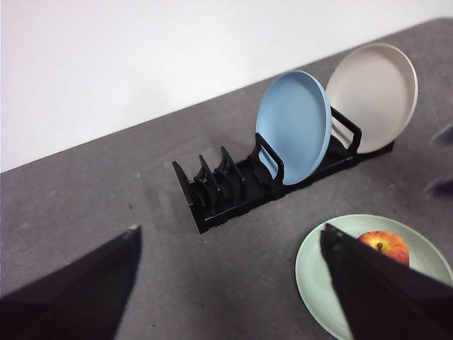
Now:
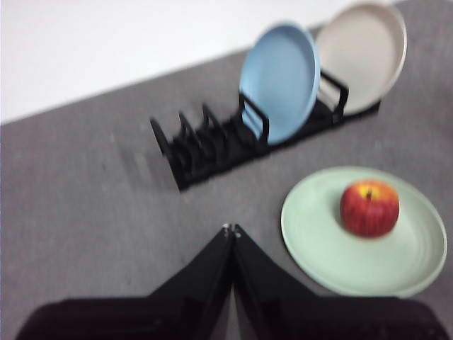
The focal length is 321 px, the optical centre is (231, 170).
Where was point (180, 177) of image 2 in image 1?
[199, 217]
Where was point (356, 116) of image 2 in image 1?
[370, 154]
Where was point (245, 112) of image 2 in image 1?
[261, 152]
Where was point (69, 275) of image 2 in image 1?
hidden
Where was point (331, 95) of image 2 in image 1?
[344, 132]
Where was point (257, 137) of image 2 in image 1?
[273, 176]
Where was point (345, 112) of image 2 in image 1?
[359, 151]
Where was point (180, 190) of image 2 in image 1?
[200, 230]
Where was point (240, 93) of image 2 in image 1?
[256, 134]
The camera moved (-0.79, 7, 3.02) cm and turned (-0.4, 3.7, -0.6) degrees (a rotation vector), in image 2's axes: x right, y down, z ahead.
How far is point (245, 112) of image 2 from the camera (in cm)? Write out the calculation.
Same point in image 1: (261, 152)
Lens distortion: small
Without the rotation = (261, 152) rotated by (0.4, -3.7, 0.6) degrees = (240, 150)
Disparity in y = 150 - 112 = 38 px
Pixels from centre = 150 - 170 = -20 px
Depth = (focal length * move down - pixels from centre * move ahead) / disparity = (321 * 7 - (-20) * 3.02) / 38 = (2247 - (-60.4)) / 38 = 2307.4 / 38 = 60.7 cm
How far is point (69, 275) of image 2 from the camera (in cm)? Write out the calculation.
Same point in image 1: hidden, so can't triangulate
Depth by eye: about 44.6 cm
